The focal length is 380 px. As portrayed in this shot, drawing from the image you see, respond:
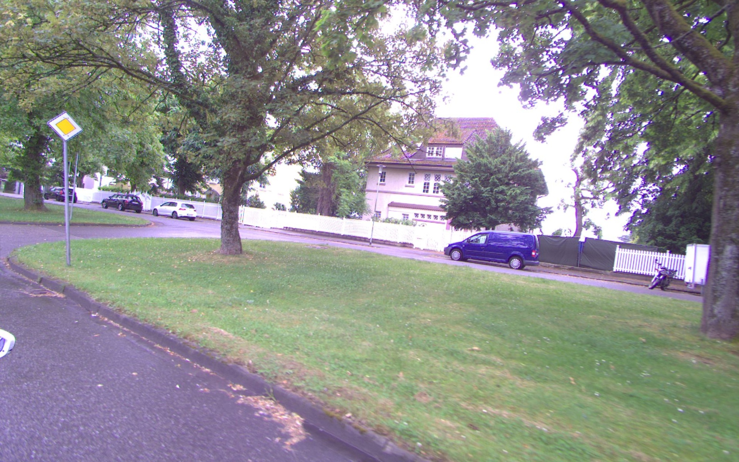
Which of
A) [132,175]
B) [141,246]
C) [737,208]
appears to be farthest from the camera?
[132,175]

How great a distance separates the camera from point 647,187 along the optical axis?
2140 centimetres

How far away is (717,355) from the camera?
5.20m

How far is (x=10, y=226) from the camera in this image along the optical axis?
46.7 feet

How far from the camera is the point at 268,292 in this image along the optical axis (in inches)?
290

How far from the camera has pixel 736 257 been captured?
5570 mm

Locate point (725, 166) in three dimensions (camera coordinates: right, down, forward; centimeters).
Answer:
(540, -109, 579)

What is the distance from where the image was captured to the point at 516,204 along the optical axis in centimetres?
2240

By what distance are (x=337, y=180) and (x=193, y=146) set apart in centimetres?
1611

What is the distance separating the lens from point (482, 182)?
24.4m

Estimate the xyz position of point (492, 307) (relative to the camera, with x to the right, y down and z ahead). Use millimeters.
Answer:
(2356, 1241, 7388)

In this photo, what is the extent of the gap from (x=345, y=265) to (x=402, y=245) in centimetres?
1556

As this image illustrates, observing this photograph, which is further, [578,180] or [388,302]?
[578,180]

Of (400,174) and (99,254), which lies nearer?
(99,254)

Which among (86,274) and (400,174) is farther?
(400,174)

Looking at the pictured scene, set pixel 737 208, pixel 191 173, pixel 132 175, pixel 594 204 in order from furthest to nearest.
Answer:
pixel 191 173 → pixel 594 204 → pixel 132 175 → pixel 737 208

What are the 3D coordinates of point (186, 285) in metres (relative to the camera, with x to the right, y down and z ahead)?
(-3.49, 0.80, 7.18)

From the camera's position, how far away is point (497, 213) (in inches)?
953

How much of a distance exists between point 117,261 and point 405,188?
2799 centimetres

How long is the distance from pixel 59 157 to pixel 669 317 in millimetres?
29964

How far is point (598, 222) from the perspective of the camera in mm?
38437

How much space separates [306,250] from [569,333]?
1029 centimetres

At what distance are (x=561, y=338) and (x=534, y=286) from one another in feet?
18.6
